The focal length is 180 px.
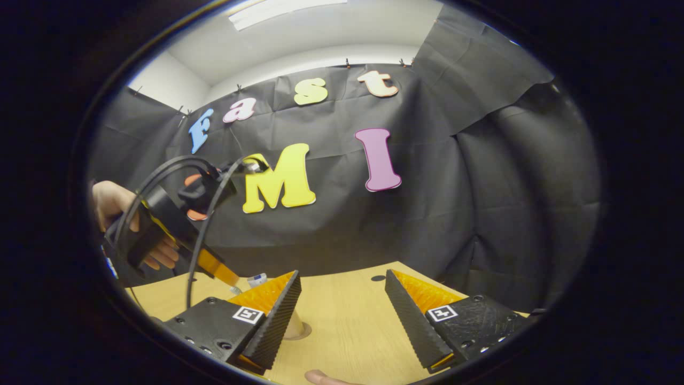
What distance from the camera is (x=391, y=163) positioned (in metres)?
0.903

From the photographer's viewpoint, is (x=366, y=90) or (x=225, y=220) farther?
(x=366, y=90)

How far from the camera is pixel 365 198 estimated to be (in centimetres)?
87.3

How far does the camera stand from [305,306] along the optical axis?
55.2 centimetres

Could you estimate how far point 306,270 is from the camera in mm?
808

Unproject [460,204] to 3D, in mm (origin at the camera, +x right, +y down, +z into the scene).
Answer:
(677, 49, 834)

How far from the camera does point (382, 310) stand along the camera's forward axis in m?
0.458

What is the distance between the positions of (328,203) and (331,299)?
0.518 m

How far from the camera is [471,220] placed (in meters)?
0.818

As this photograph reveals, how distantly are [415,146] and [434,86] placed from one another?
23.27 inches

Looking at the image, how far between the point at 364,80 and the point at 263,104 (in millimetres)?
827

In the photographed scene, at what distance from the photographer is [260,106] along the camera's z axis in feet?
3.334

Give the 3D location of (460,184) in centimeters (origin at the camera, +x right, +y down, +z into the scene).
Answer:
(67.3, -8.0, 83.2)

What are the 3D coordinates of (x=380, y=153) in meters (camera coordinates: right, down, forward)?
(0.198, -0.269, 0.897)

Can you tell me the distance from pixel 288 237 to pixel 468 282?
3.684 ft

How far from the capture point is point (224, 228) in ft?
2.457

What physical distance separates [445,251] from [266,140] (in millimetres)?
1303

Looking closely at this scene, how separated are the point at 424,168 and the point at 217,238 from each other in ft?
4.040

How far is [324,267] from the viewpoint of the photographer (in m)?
0.819
